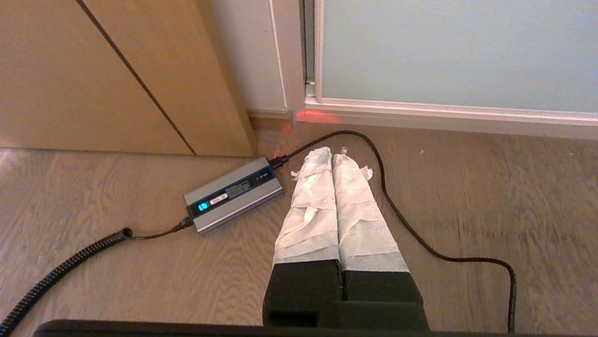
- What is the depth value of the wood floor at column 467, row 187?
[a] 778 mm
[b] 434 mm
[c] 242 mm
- [a]
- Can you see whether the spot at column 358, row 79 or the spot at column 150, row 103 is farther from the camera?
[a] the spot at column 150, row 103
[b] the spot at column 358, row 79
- [b]
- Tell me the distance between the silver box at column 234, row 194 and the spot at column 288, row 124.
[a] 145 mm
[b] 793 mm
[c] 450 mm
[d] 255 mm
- [d]
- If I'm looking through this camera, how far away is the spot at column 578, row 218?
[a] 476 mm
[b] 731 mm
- [b]
